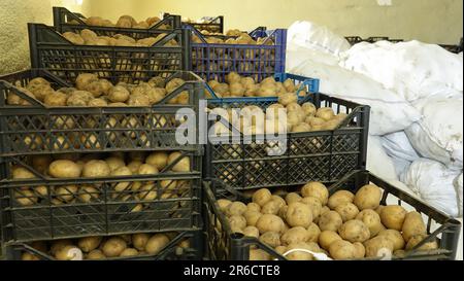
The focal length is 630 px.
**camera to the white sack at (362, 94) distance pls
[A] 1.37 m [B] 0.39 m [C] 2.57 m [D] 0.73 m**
[C]

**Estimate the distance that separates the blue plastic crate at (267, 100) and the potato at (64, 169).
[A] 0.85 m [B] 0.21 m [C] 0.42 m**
[A]

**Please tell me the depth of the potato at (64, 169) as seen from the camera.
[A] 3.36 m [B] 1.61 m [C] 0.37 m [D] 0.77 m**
[B]

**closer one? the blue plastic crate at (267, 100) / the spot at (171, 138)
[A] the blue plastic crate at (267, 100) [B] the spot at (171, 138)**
[B]

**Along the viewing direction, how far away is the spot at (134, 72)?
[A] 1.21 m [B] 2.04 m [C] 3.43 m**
[B]

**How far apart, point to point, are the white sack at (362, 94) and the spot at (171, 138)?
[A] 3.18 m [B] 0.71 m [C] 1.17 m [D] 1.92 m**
[C]

